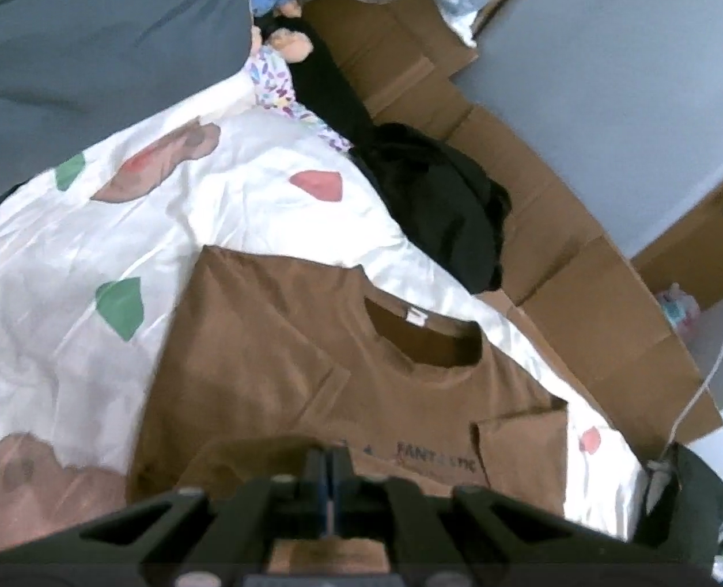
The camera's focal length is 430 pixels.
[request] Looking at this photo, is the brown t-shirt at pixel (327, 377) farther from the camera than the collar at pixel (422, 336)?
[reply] no
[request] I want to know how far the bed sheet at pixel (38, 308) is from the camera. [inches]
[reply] about 12.4 in
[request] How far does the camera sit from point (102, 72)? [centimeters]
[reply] about 32.1 cm
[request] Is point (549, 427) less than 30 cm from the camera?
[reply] no
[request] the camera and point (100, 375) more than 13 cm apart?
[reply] yes
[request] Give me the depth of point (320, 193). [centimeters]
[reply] about 52.6 cm
